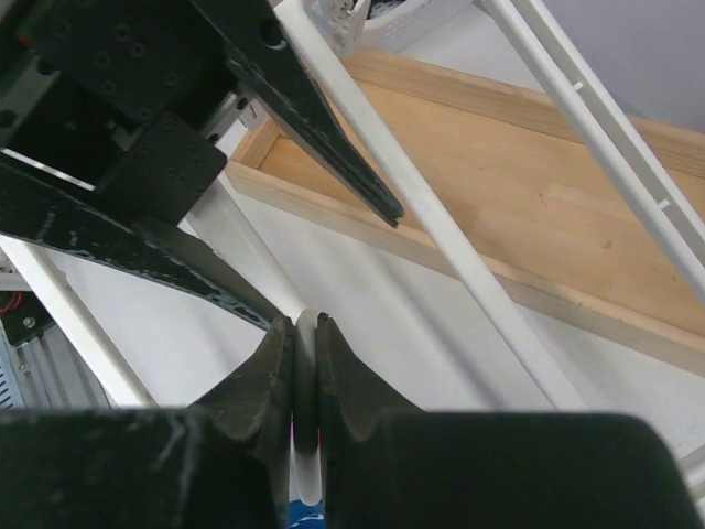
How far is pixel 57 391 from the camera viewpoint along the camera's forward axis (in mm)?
522

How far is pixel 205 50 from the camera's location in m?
0.152

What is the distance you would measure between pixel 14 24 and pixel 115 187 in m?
0.051

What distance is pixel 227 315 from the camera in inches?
21.61

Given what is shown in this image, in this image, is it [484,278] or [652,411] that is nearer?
[484,278]

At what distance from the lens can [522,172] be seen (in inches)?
23.17

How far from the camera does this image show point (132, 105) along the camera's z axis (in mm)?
143

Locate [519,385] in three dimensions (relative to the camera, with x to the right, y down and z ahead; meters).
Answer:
(0.168, 0.124, 0.500)

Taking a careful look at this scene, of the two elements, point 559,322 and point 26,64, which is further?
point 559,322

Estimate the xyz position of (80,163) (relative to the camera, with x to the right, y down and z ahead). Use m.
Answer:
(-0.087, -0.032, 0.143)

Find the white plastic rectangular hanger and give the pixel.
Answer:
(447, 226)

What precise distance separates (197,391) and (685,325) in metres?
0.517

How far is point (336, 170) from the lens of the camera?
17.5 cm

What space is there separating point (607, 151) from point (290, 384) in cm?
21.6

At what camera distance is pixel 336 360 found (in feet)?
0.333

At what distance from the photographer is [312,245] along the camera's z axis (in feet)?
1.890

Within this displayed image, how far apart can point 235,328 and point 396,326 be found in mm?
185

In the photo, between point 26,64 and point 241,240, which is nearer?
point 26,64
